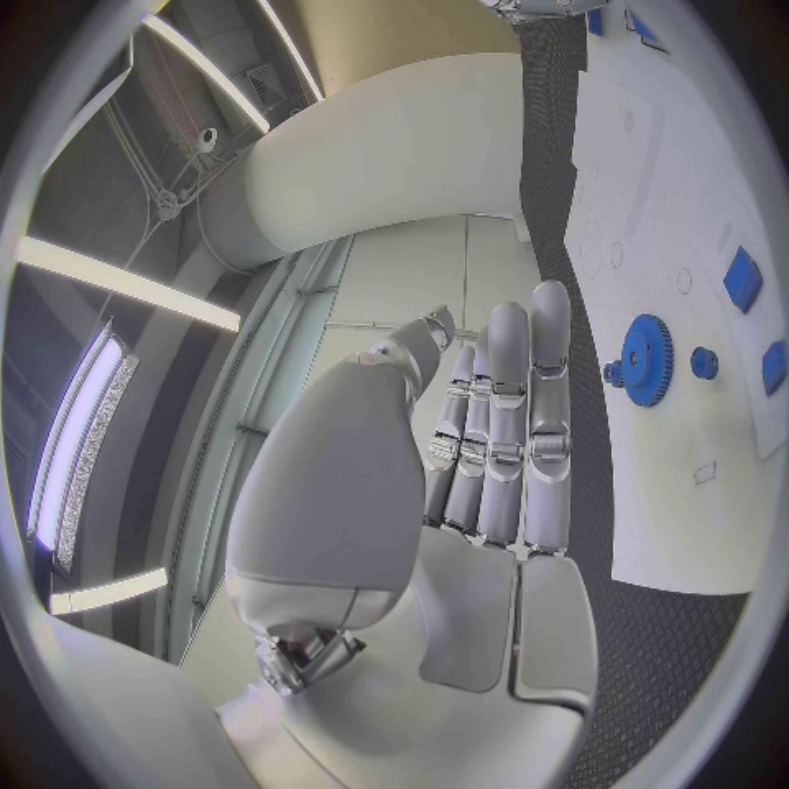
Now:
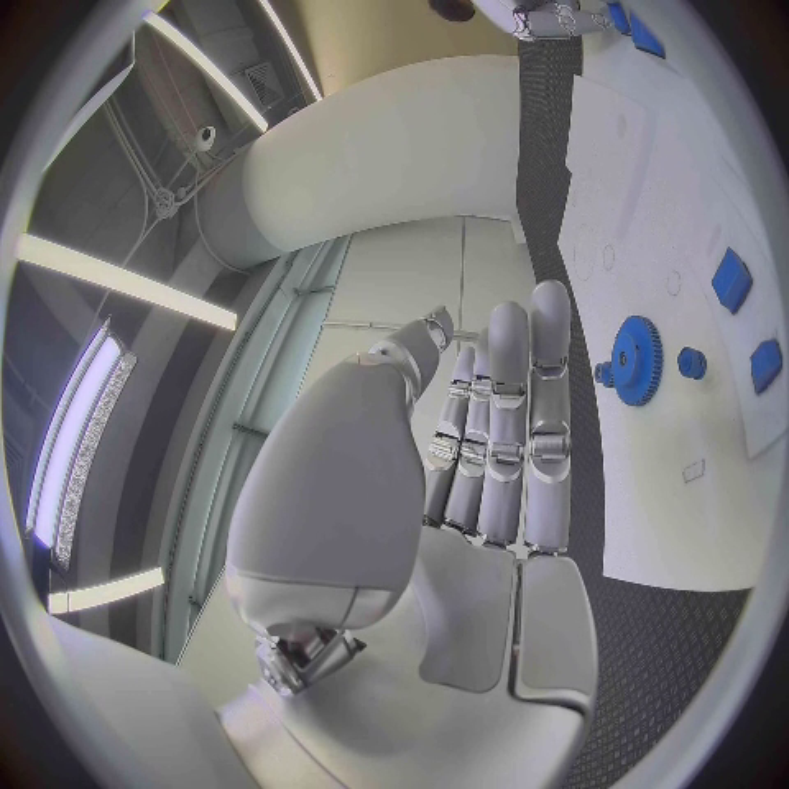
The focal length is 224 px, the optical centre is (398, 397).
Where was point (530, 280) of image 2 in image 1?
[535, 278]
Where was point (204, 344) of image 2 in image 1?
[207, 345]
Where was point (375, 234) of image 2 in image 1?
[378, 234]
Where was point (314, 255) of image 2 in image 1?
[317, 255]
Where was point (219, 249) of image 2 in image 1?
[222, 250]
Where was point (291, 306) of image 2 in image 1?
[294, 306]
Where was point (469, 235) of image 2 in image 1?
[472, 234]
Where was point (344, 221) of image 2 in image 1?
[346, 221]
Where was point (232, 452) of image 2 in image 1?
[235, 453]
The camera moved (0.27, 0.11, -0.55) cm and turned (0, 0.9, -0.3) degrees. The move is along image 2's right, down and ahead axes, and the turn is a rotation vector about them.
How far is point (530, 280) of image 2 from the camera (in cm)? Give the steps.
Match in image 1: (535, 278)
Lens distortion: too large to triangulate
Estimated depth ~ 111.8 cm
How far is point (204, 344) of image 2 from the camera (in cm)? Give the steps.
Match in image 1: (207, 345)
Lens distortion: too large to triangulate
Estimated depth ~ 125.9 cm
